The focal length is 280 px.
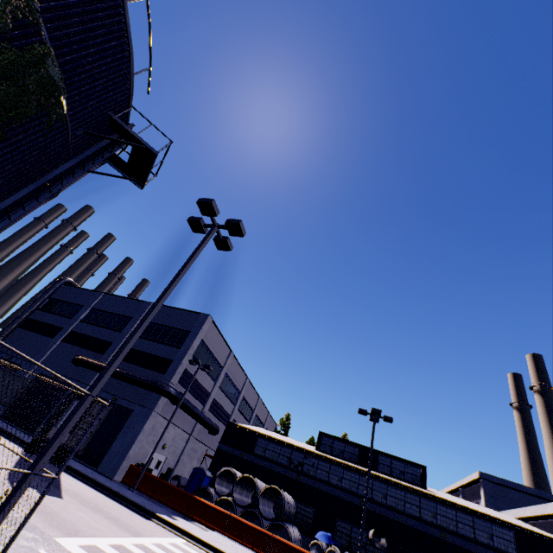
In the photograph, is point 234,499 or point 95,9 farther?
point 234,499

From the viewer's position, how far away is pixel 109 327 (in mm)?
31078

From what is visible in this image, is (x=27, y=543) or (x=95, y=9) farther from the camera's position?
(x=95, y=9)

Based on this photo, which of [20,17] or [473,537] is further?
[473,537]

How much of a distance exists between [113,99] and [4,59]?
13.0 feet

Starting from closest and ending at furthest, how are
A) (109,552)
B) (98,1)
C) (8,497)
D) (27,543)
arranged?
(8,497) → (27,543) → (98,1) → (109,552)

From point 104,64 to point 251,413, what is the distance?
4647 cm

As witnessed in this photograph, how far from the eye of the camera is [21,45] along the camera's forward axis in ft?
21.2

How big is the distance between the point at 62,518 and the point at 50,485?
5847mm

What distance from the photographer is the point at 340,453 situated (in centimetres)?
2978

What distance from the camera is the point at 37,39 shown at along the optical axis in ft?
22.0

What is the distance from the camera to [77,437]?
1377 centimetres

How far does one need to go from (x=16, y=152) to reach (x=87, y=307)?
31408 mm

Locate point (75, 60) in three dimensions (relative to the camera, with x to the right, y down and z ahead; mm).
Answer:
(-5662, -6076, 7793)

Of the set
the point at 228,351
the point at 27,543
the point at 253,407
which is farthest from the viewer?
the point at 253,407

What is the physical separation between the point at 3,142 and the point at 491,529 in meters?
36.9

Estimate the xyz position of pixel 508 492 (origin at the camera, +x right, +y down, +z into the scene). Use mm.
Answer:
(31989, 29845, 38125)

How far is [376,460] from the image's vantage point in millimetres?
28688

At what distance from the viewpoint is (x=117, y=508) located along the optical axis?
552 inches

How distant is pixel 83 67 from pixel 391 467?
36.9 m

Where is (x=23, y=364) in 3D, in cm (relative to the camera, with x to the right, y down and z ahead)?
(-2718, 943, 2973)

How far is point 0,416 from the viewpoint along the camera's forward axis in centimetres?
2595

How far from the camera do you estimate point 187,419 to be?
93.4 ft
